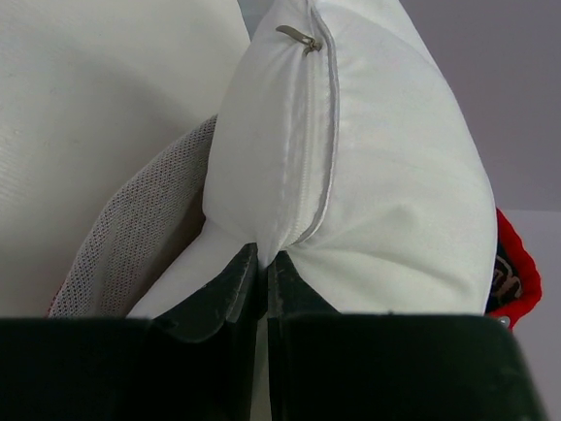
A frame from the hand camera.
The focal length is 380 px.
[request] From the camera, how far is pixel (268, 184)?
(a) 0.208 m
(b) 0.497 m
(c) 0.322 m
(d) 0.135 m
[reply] d
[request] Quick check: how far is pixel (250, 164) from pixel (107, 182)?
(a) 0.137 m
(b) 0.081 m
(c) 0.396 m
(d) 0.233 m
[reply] d
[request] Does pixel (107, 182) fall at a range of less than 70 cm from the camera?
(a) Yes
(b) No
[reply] a
